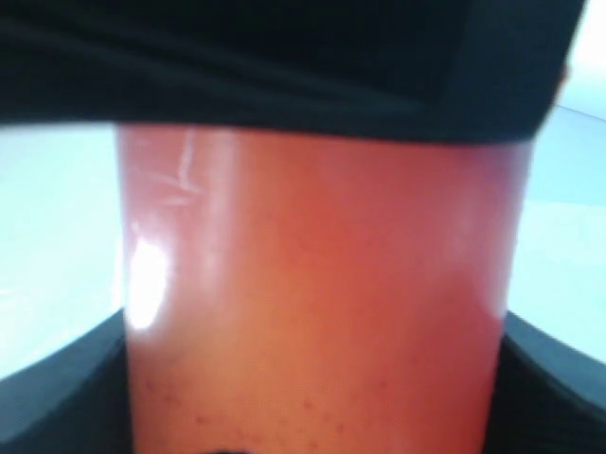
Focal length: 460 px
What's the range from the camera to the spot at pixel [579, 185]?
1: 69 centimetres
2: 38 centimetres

2

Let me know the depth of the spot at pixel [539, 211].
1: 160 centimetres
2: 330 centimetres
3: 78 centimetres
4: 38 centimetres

4

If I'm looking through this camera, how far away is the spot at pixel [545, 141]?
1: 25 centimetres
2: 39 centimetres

2

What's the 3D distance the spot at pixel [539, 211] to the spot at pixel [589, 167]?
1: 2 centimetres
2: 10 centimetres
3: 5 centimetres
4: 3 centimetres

3

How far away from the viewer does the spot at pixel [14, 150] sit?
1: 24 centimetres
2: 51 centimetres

2

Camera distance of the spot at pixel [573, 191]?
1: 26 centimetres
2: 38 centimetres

2

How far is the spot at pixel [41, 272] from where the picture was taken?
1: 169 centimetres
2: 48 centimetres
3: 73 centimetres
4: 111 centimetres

2

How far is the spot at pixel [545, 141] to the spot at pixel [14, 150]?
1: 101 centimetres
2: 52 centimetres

2

